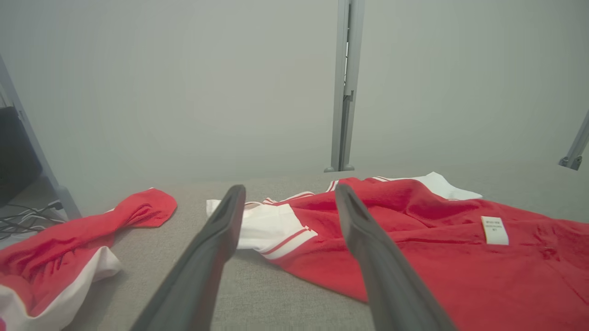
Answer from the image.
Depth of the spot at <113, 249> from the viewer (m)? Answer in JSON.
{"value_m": 0.293}

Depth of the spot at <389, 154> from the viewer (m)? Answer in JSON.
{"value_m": 0.829}

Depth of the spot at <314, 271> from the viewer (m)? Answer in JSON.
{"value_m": 0.232}

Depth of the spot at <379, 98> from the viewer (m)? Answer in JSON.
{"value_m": 0.736}

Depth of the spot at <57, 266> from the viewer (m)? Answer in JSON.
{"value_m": 0.236}

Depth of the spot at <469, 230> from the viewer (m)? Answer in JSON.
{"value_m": 0.246}

